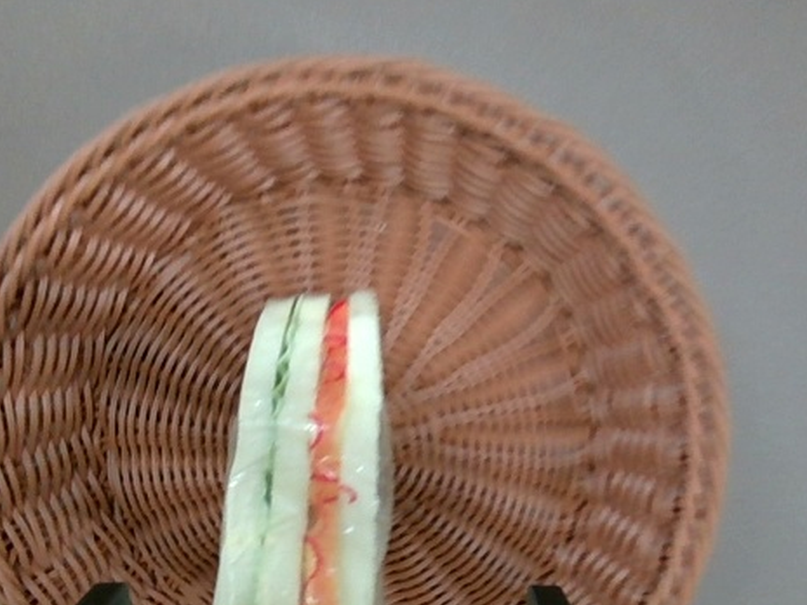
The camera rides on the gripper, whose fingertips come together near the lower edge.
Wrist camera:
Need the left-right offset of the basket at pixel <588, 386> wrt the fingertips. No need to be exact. 10 cm to the right
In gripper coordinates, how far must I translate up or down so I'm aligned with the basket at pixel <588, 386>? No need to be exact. 3 cm up
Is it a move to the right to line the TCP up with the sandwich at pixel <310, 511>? no
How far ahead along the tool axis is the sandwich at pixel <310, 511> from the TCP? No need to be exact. about 5 cm
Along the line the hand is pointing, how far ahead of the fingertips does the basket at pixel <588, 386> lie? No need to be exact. about 13 cm
